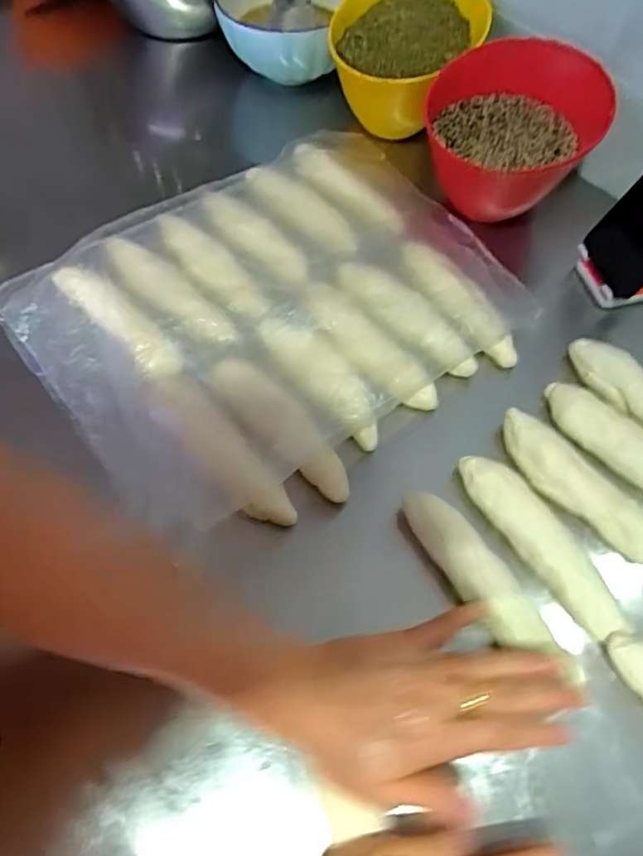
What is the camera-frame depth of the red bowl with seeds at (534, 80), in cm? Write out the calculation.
Edges: (425, 119), (614, 119)
Real size parallel to the image plane ≈ 18.9 cm
Size in the image = 614 − 425 = 189 px
Focal length ≈ 570 px
Depth = focal length × real size / size in the image = 570 × 18.9 / 189 = 57.0 cm
